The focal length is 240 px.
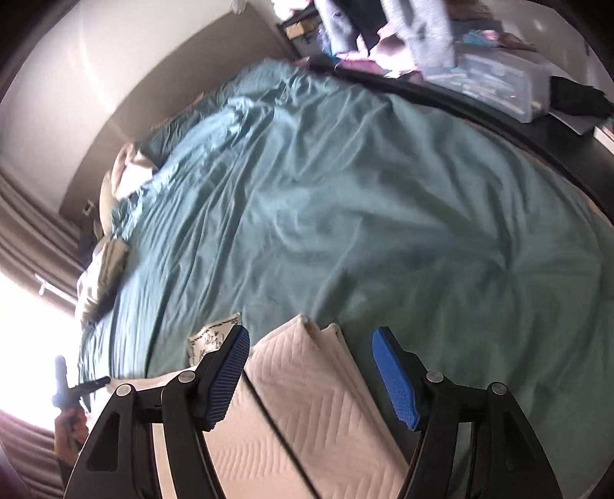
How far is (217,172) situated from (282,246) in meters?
0.38

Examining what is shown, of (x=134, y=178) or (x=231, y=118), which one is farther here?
(x=134, y=178)

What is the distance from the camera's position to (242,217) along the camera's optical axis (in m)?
0.36

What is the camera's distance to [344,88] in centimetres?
37.4

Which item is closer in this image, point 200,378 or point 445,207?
point 200,378

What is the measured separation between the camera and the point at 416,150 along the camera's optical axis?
218 millimetres

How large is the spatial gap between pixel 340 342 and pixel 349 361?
0.053ft

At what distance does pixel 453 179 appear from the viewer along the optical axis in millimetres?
183

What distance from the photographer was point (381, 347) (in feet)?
0.32

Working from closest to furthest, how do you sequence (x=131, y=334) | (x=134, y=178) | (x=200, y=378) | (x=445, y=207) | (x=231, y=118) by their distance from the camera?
1. (x=200, y=378)
2. (x=445, y=207)
3. (x=131, y=334)
4. (x=231, y=118)
5. (x=134, y=178)

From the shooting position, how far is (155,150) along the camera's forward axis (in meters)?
0.94

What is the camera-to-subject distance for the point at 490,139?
0.17m

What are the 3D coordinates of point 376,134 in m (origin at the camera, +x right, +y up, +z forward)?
(0.082, 0.168, 0.261)

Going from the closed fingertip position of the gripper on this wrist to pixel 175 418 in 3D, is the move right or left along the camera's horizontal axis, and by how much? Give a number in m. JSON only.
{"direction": "left", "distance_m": 0.041}

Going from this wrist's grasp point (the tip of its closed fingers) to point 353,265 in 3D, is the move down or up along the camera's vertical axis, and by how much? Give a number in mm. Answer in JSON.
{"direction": "up", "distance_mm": 37}

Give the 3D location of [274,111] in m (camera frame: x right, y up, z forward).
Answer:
(-0.095, 0.398, 0.509)

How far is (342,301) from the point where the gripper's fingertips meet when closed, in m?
0.07

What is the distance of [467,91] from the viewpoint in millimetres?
244

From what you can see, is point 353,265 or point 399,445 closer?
point 399,445

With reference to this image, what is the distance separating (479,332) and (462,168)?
15.2 centimetres

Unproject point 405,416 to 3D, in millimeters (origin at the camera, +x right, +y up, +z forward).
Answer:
(32, -51, 64)

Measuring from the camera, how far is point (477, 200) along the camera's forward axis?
0.16 m

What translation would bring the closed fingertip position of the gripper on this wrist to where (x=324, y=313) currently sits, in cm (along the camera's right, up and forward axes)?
(0.9, -0.3, 6.6)

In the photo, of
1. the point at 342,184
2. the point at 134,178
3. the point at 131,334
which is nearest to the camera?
the point at 342,184

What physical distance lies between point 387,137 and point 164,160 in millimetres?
1175

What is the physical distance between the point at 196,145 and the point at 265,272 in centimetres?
85.0

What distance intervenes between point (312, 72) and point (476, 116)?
0.53m
